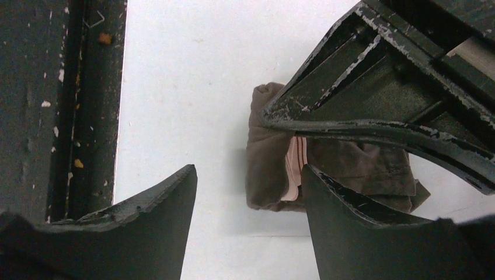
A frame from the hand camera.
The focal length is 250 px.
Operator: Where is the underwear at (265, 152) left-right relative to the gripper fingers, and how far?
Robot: 0.010 metres right
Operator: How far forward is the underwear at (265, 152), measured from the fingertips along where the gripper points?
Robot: approx. 0.009 metres
